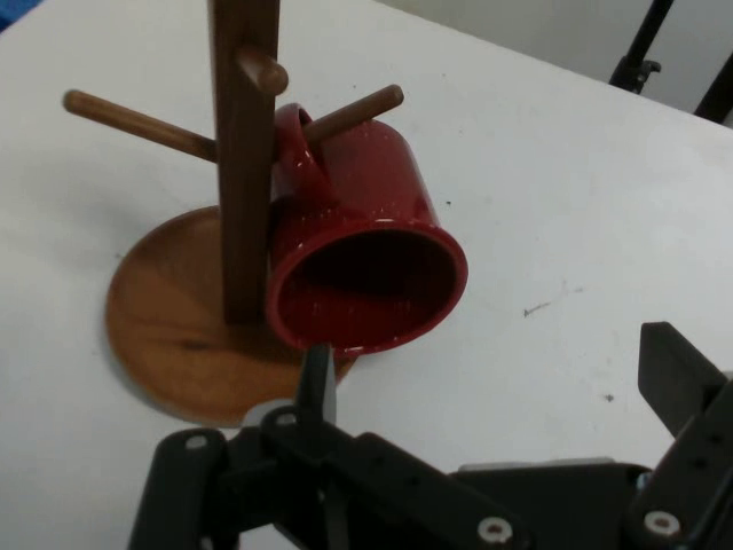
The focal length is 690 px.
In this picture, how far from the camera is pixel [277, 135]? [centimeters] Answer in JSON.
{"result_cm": 30.2}
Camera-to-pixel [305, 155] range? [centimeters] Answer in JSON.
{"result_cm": 29.8}
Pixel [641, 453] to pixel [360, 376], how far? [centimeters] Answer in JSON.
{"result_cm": 16.7}
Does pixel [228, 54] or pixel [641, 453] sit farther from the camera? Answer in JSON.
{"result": "pixel [641, 453]"}
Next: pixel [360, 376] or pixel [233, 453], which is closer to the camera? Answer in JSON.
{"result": "pixel [233, 453]"}
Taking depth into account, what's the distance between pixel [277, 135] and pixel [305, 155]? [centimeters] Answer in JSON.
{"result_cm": 1.6}
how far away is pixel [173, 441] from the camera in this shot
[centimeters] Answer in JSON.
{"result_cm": 13.2}
